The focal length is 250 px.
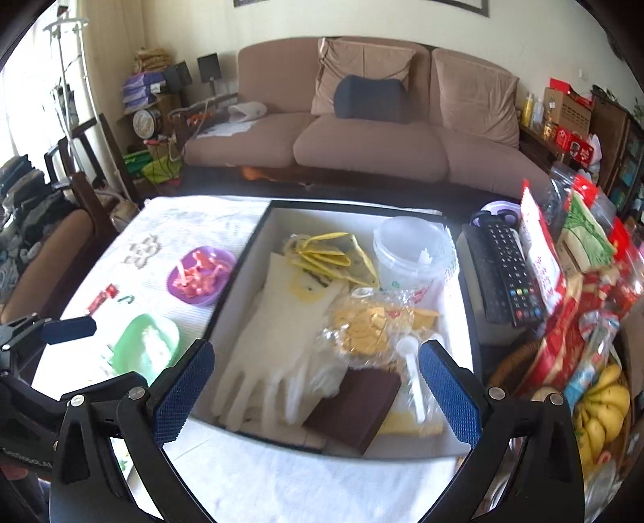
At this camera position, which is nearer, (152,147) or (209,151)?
(209,151)

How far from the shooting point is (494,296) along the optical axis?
0.245 metres

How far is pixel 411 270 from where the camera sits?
0.956 feet

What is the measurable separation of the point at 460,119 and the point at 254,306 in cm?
138.1

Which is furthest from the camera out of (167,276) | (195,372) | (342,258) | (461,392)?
(167,276)

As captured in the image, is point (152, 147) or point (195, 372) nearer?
point (195, 372)

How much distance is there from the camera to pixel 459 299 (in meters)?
0.262

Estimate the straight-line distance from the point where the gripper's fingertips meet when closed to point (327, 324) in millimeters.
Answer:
166

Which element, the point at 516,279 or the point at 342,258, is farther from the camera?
the point at 342,258

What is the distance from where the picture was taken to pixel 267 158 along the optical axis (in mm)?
981

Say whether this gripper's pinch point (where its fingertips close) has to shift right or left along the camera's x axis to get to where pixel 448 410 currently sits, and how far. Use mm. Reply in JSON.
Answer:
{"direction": "right", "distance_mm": 49}

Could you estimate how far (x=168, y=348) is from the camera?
32.8cm

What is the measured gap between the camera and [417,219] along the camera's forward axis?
0.346m

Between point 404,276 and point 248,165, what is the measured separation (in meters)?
0.972

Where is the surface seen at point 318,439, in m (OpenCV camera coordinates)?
(0.001, 0.170, 0.202)

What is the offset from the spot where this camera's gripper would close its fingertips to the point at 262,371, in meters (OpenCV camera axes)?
(-0.058, 0.073, 0.110)

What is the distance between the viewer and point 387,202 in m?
1.019

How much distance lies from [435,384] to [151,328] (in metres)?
0.431

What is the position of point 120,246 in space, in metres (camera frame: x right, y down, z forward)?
(-0.534, -0.054, 0.517)

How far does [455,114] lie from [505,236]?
115.1cm

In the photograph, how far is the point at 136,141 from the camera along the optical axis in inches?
52.93

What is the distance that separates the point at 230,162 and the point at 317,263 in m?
0.916

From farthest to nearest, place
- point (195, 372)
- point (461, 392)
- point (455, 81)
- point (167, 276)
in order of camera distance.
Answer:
point (455, 81) → point (167, 276) → point (195, 372) → point (461, 392)

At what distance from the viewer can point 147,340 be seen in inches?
13.22

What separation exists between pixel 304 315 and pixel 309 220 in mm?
161

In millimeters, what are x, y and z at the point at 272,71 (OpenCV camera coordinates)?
(-266, -1171, 1128)

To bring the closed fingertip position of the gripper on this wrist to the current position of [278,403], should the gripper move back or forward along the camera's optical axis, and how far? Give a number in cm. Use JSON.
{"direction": "forward", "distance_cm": 9.0}
